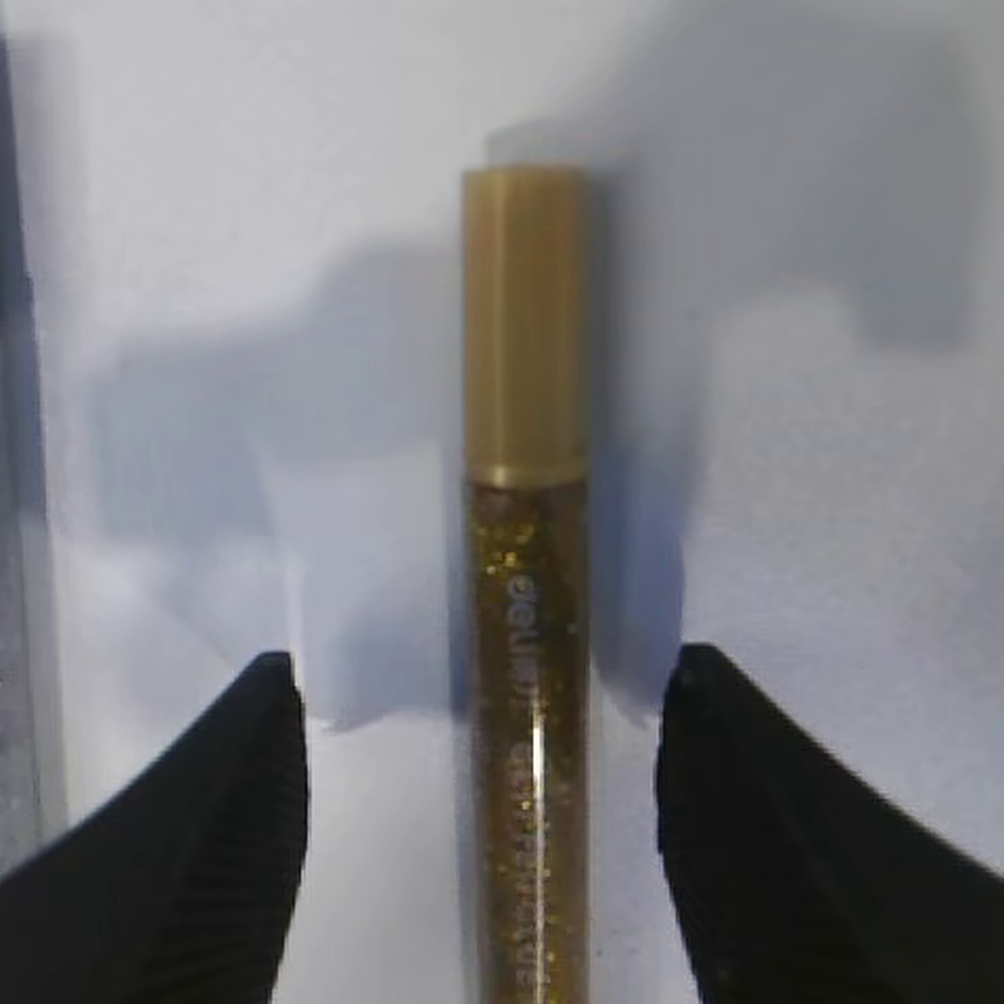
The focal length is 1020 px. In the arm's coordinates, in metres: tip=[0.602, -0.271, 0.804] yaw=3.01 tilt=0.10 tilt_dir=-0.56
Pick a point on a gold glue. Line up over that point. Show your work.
Gold glue: pixel (526, 588)
Where the gripper would land: (477, 677)
Offset right in the image ≈ 0.005 m
Offset up in the image ≈ 0.014 m
Image right, in the arm's axes = (cos(yaw), sin(yaw)) = (cos(3.01), sin(3.01)) = (-0.991, 0.131)
Image up, in the arm's axes = (-sin(yaw), cos(yaw)) = (-0.131, -0.991)
Move = offset right × image right + offset up × image up = 0.005 × (-0.991, 0.131) + 0.014 × (-0.131, -0.991) = (-0.007, -0.013) m
Target = tip + move = (0.602, -0.271) + (-0.007, -0.013) = (0.595, -0.284) m
Distance to move = √((-0.007)² + (-0.013)²) = 0.015 m
Lined up to begin with (within 0.02 m)? 0.015 < 0.02, so yes
